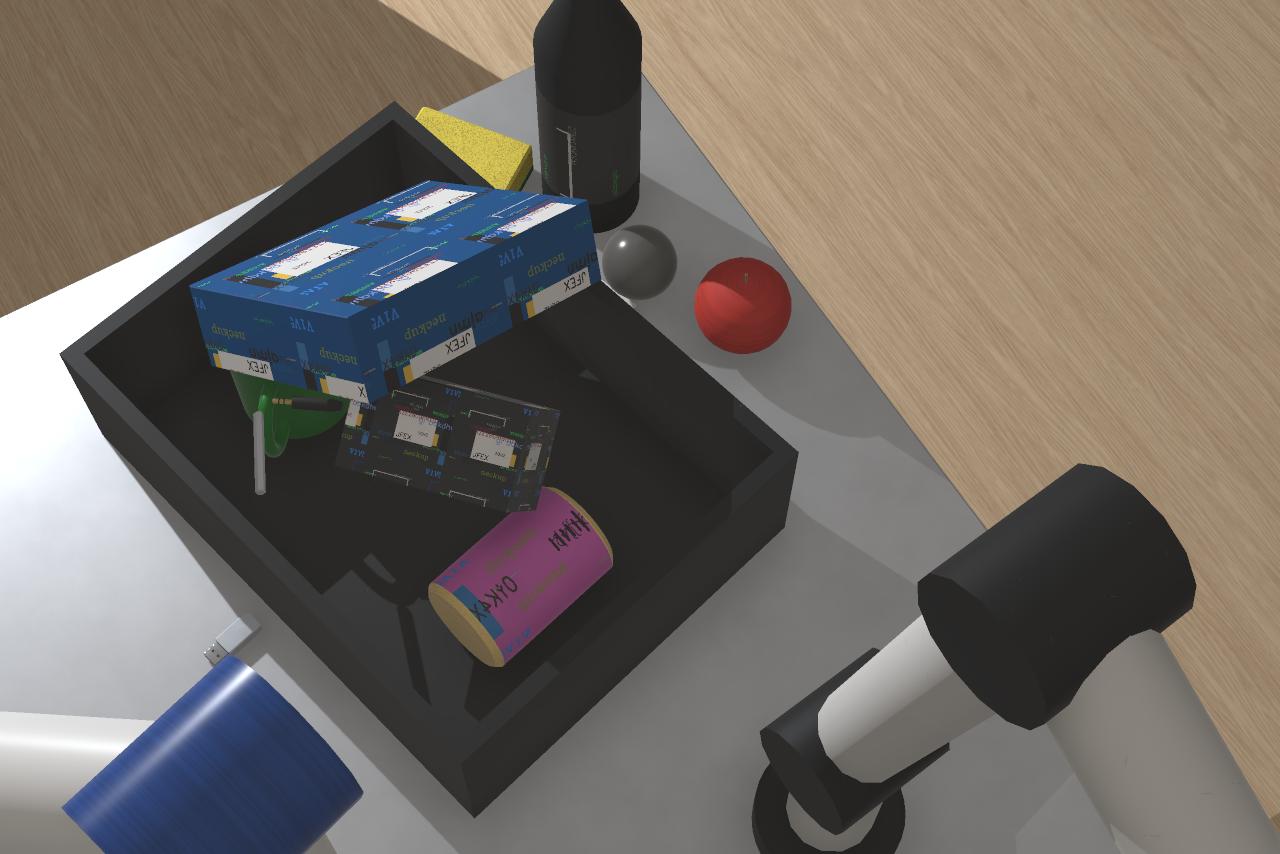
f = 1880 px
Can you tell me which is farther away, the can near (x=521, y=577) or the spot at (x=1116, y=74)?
spot at (x=1116, y=74)
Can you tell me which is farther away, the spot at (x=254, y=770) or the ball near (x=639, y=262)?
ball near (x=639, y=262)
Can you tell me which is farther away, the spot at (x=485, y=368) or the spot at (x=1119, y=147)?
spot at (x=1119, y=147)
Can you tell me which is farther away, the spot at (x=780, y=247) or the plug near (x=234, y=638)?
spot at (x=780, y=247)
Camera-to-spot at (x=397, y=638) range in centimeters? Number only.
130
